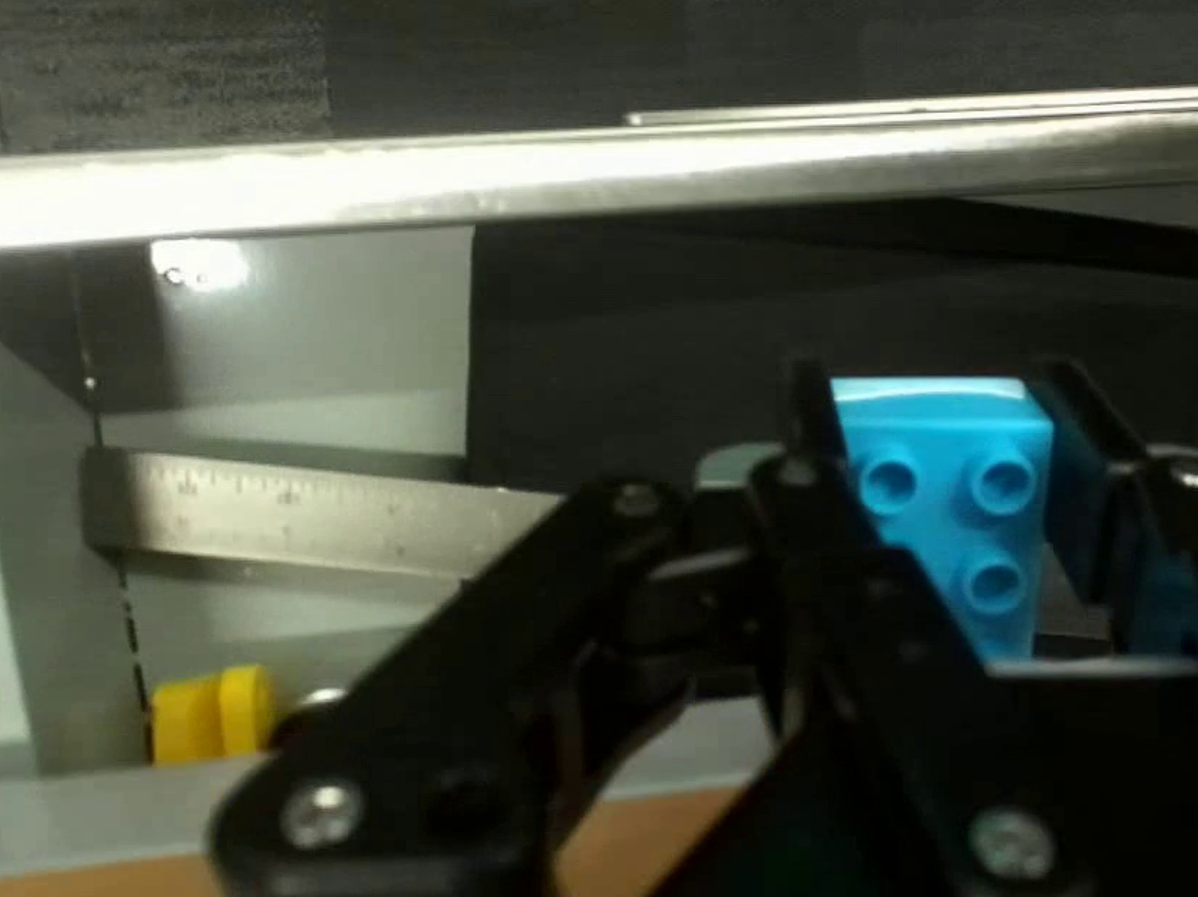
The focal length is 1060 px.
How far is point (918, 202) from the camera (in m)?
0.28
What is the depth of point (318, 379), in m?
0.31
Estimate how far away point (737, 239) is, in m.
0.28
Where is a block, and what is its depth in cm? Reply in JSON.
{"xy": [953, 478], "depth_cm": 15.2}
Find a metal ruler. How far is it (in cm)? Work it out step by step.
Pixel: (308, 509)
Edge pixels: (312, 567), (322, 471)
Size in pixels = sqrt((322 - 312)^2 + (567 - 471)^2) = 97 px
Real size ≈ 2.8 cm
Distance from the camera = focal length * real size / size in pixels = 1060 * 2.8 / 97 = 30.6 cm
